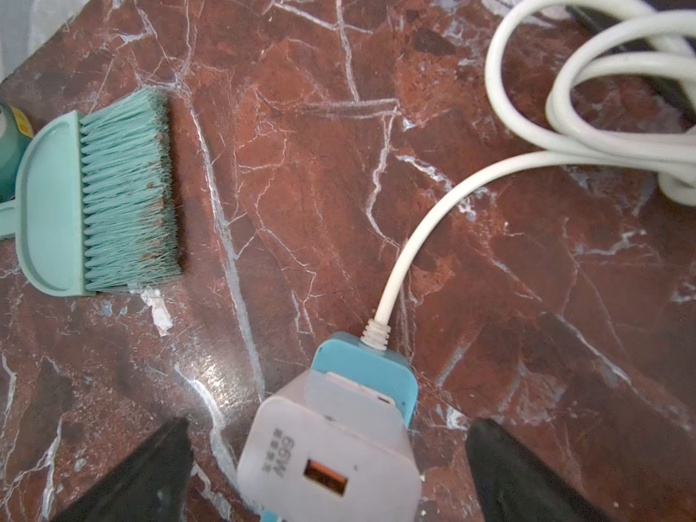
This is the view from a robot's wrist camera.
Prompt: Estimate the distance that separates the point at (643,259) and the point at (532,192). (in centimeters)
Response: 6.0

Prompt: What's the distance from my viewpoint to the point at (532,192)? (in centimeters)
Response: 16.8

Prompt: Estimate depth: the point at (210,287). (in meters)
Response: 0.176

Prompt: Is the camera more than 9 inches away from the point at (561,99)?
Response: No.

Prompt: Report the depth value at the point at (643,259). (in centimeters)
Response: 15.9

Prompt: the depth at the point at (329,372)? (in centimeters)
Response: 13.2

